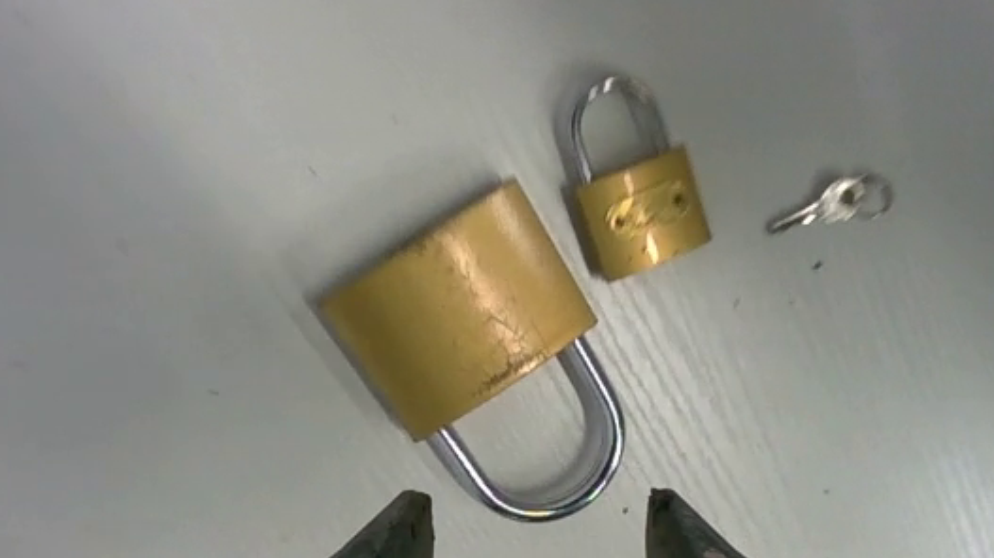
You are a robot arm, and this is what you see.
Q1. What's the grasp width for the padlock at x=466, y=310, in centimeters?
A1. 6.5 centimeters

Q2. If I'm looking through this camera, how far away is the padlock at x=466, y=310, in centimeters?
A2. 22.8 centimeters

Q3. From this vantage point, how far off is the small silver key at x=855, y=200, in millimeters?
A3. 276 millimeters

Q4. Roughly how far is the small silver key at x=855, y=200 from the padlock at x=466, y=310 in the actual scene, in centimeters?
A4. 14.3 centimeters

